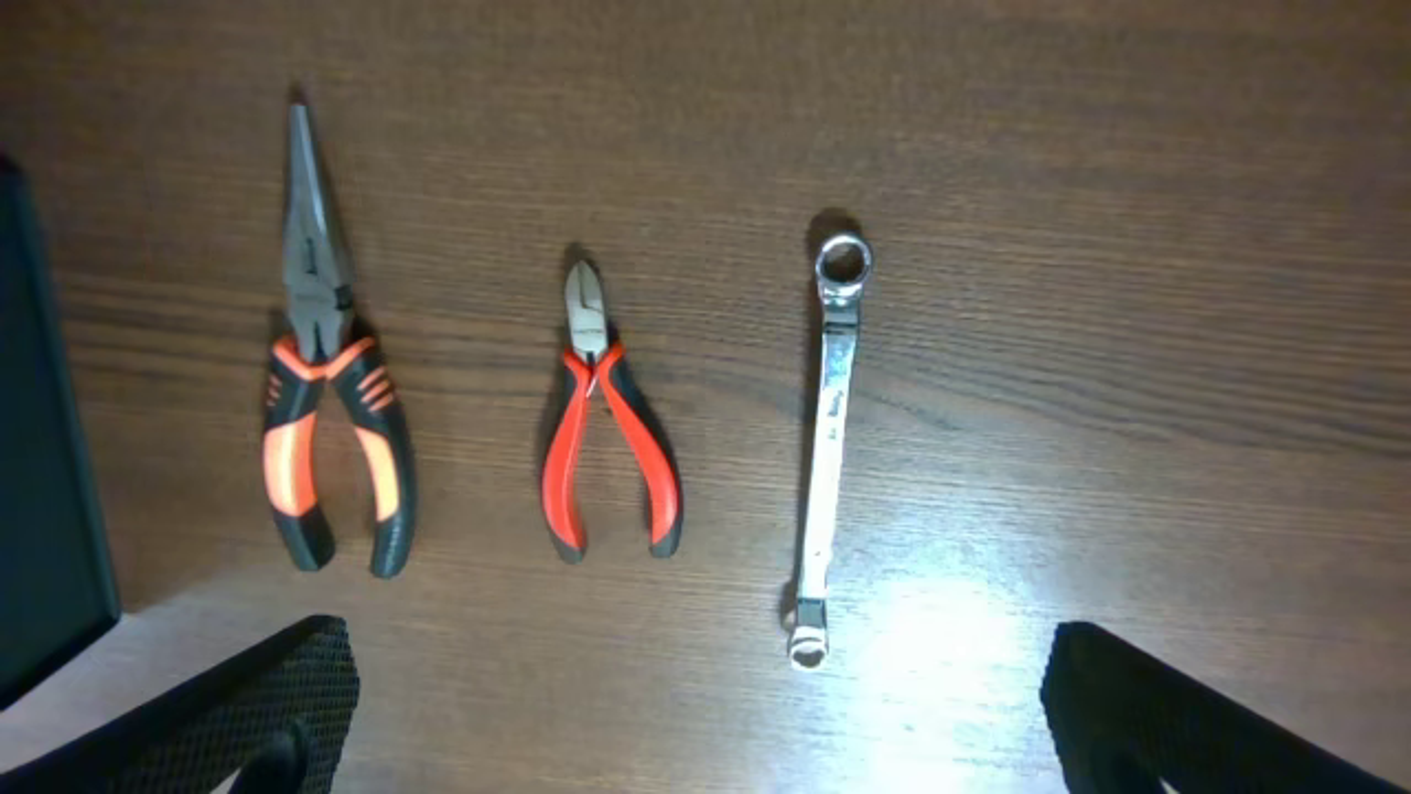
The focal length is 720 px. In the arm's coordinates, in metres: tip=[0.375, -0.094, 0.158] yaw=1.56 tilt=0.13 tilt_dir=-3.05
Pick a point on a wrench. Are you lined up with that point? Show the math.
Wrench: at (841, 283)
Spot straight below the gripper: (708, 356)
Gap right in the picture ~ 0.044 m
Gap up in the picture ~ 0.026 m
Picture right, in the arm's axes = (cos(yaw), sin(yaw)) = (cos(1.56), sin(1.56)) = (0.011, 1.000)
Picture up, in the arm's axes = (-sin(yaw), cos(yaw)) = (-1.000, 0.011)
Move = gap right * picture right + gap up * picture up = 0.044 * (0.011, 1.000) + 0.026 * (-1.000, 0.011) = (-0.026, 0.044) m
Goal = tip + move = (0.375, -0.094) + (-0.026, 0.044) = (0.349, -0.050) m
Length of the move = sqrt((-0.026)**2 + 0.044**2) = 0.051 m
Lined up (within 0.02 m)? 0.051 >= 0.02, so no
